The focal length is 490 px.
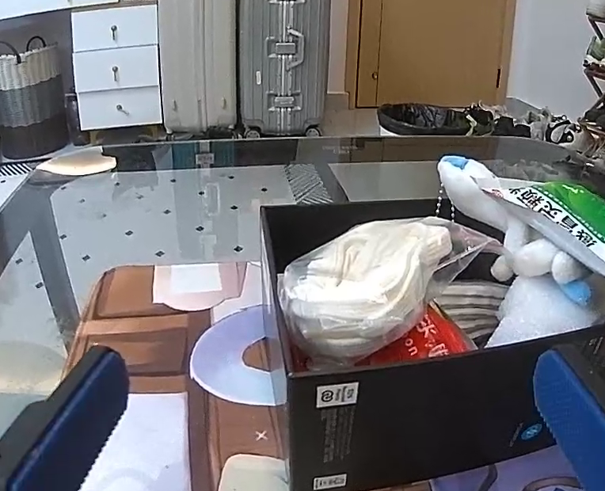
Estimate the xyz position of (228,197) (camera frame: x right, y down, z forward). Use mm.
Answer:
(-68, -43, 437)

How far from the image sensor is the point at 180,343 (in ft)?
0.818

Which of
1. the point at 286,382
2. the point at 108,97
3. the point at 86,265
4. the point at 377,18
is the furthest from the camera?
the point at 377,18

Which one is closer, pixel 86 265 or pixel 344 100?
pixel 86 265

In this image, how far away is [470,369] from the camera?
0.147 m

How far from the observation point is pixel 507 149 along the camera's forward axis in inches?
22.42

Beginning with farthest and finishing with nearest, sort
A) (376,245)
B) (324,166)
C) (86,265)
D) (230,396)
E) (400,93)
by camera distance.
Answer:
(400,93) → (324,166) → (86,265) → (230,396) → (376,245)

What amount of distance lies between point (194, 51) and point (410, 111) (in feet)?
2.777

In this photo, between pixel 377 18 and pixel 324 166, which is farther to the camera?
pixel 377 18

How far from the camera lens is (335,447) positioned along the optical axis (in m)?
0.155

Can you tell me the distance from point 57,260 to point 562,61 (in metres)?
2.279

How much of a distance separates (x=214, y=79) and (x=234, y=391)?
5.506 ft

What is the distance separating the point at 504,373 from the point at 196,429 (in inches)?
5.14

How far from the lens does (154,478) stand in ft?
0.578

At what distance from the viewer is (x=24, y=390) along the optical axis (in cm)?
21.4

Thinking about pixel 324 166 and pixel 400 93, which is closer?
pixel 324 166

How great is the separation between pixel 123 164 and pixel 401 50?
6.734ft

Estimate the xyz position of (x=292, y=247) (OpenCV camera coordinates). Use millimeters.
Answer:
(-5, 1, 236)

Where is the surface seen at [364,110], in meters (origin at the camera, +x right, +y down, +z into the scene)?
(0.305, -0.667, 2.326)

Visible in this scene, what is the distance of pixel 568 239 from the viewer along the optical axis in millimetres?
171

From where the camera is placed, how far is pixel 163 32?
1.598m

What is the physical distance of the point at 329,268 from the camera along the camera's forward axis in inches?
6.58

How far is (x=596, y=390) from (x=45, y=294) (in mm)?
308
